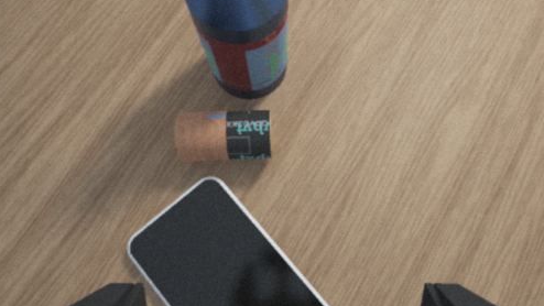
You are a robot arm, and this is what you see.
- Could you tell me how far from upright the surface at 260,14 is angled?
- Roughly 33 degrees
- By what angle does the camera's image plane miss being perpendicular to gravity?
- Roughly 16 degrees
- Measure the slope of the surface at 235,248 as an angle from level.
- Roughly 0 degrees
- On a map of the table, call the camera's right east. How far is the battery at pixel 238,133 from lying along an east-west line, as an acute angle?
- Roughly 2 degrees
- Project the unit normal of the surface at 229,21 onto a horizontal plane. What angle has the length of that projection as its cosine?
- Roughly 33 degrees
